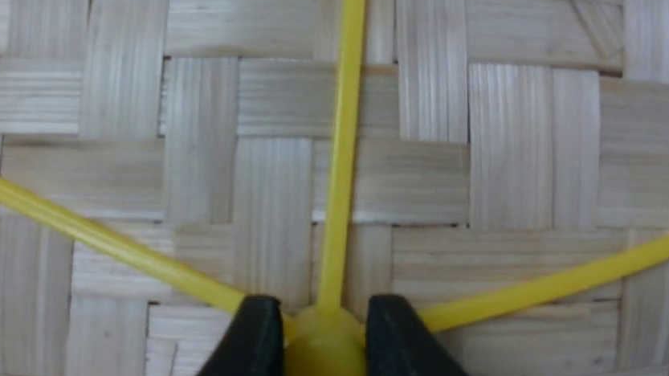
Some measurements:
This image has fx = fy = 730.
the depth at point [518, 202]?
5.5 inches.
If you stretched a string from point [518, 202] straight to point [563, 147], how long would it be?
Roughly 0.6 inches in a straight line.
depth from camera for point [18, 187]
Depth: 5.3 inches.
